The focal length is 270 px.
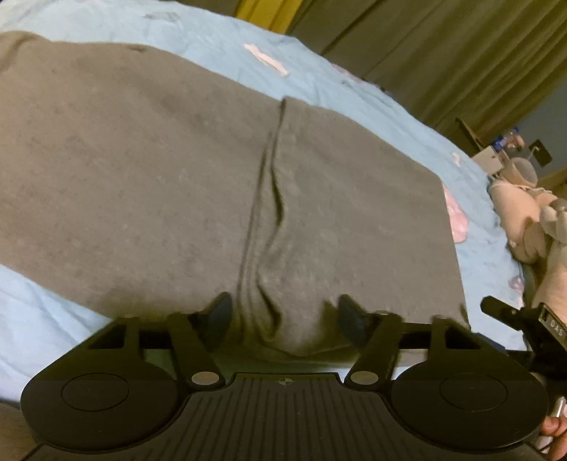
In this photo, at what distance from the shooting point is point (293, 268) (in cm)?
17.4

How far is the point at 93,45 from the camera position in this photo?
0.171 m

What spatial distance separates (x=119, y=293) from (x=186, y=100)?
15.9cm

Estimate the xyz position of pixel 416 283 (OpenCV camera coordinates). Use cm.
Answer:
(12.5, 4.9, 23.0)

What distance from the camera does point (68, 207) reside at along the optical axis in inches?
4.61

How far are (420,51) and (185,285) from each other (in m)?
1.392

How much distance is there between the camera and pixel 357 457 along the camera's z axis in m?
0.035

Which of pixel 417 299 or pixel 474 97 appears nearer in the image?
pixel 417 299

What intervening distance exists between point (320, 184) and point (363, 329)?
0.142 m

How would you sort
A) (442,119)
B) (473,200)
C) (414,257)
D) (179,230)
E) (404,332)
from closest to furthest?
(404,332)
(179,230)
(414,257)
(473,200)
(442,119)

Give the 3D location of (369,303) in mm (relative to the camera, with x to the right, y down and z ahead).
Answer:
(65, 55, 192)

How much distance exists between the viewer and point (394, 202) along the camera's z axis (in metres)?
0.262

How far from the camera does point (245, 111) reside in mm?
214

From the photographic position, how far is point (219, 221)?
165 mm

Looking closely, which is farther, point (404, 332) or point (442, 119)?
point (442, 119)

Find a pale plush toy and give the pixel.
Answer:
[528,220]

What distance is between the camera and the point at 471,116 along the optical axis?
3.815 ft

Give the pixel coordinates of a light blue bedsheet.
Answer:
(219, 44)

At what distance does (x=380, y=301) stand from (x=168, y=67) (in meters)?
0.276
